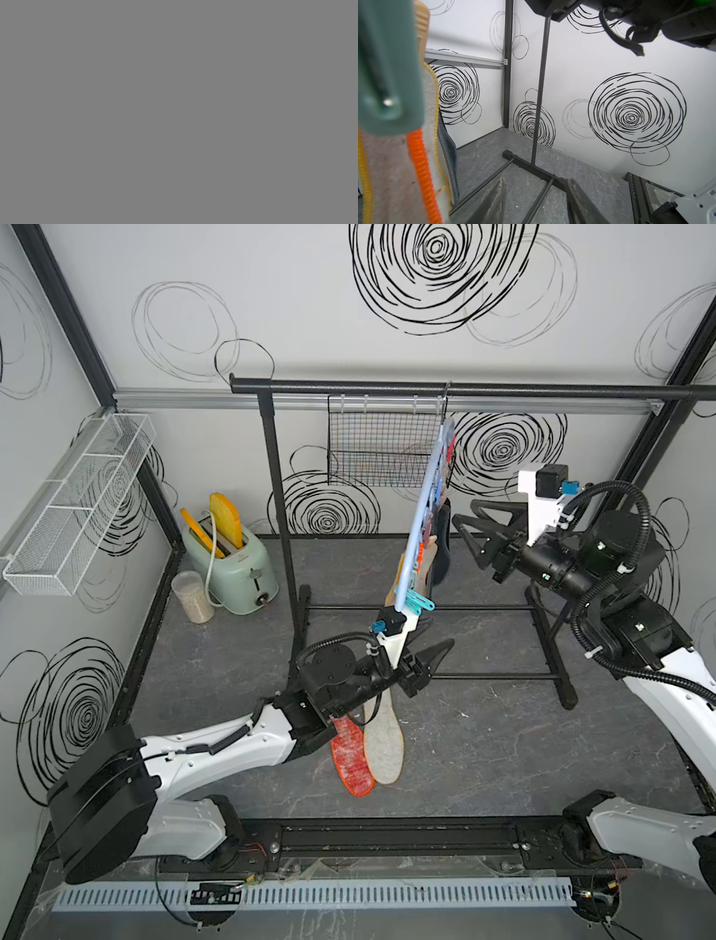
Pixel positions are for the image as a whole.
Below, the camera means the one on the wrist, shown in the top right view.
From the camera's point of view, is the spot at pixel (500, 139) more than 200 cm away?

No

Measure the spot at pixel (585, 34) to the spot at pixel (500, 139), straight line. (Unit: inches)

Roughly 24.8 in.

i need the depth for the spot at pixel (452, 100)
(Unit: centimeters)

Roughly 58.3 cm from the viewpoint.

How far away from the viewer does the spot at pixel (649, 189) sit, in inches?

It's 19.0 in away.

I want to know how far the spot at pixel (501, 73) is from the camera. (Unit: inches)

30.8 in, roughly.

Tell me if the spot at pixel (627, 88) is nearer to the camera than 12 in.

No

